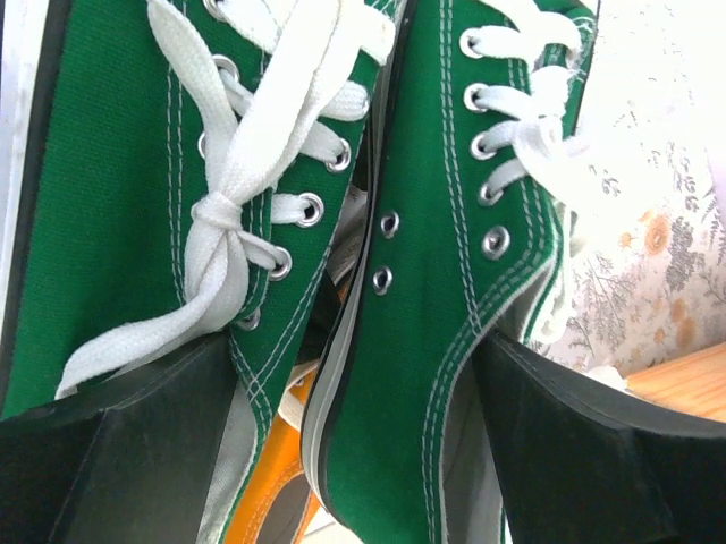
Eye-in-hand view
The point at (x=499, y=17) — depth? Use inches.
Looks like 5.4 inches.
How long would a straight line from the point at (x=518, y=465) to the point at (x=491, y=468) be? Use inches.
That's roughly 0.9 inches.
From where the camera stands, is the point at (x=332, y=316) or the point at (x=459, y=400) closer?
Pretty sure it's the point at (x=459, y=400).
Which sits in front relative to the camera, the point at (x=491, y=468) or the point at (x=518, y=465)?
The closer one is the point at (x=518, y=465).
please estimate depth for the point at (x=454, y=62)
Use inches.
About 5.3 inches.
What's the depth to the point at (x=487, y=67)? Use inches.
Roughly 5.1 inches.
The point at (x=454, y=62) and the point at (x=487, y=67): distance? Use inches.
Looks like 0.4 inches.
